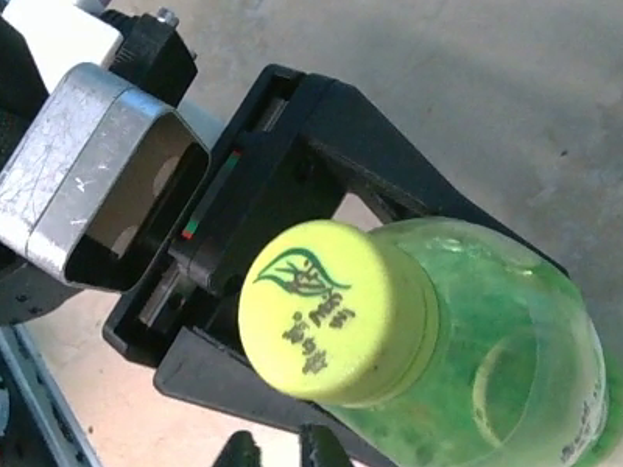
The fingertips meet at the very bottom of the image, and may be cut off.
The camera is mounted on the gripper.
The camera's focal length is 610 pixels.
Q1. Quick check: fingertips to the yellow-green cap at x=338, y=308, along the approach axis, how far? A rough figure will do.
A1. 1 centimeter.

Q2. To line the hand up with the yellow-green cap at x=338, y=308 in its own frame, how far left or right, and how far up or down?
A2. Move 9 mm right and 21 mm up.

